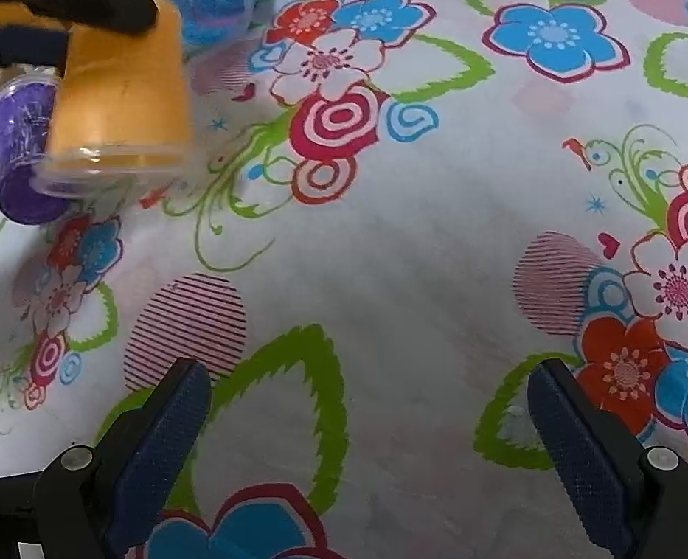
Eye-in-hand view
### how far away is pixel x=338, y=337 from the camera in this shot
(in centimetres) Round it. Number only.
15

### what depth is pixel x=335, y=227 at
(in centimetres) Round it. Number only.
18

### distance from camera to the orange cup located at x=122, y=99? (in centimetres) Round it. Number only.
15

